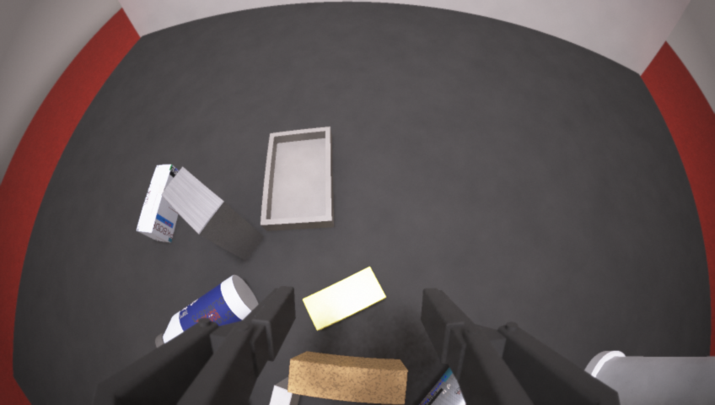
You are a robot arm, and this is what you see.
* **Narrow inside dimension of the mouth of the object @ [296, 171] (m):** 0.068
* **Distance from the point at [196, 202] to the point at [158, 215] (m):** 0.127
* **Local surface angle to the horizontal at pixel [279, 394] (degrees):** 0
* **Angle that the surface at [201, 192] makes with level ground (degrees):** 0
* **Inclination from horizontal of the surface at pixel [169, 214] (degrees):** 90
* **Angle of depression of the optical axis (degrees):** 66
